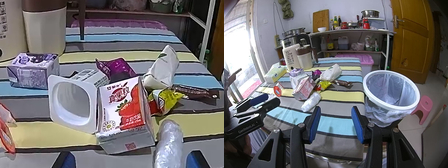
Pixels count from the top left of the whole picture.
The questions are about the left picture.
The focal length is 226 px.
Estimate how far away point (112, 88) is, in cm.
25.4
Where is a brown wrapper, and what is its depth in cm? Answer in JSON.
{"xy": [195, 92], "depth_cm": 33.0}
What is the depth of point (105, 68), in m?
0.32
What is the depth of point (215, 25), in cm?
127.0
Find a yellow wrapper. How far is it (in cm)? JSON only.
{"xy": [164, 100], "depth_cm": 27.6}
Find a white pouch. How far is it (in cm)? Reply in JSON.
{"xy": [164, 67], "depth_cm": 31.7}
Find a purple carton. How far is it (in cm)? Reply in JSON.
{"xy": [32, 69], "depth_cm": 30.4}
